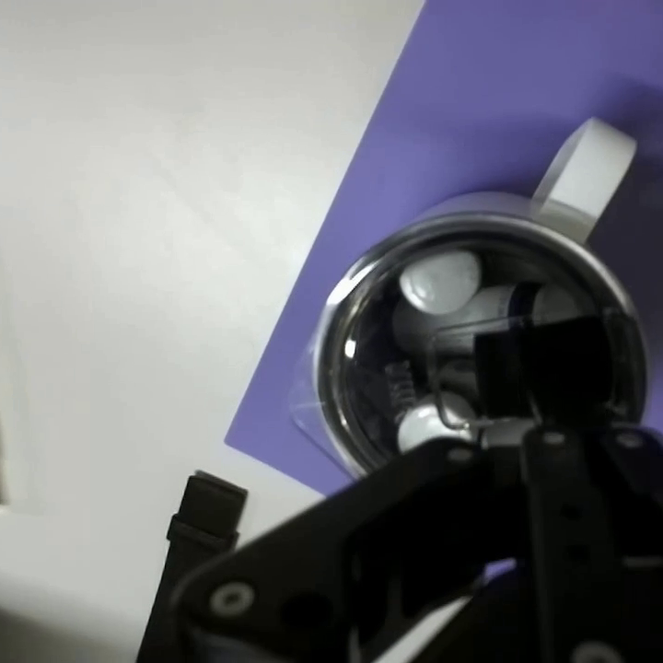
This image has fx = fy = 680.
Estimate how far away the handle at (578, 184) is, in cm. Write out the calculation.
Actual size ≈ 3.1 cm
Edge pixels: (552, 229), (612, 127)
Apparent size = √((612 − 552)² + (229 − 127)²) = 118 px
Distance = focal length × actual size ÷ apparent size = 680 × 3.1 ÷ 118 = 17.9 cm
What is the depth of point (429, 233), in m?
0.164
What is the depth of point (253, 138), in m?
0.262
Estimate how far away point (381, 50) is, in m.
0.248
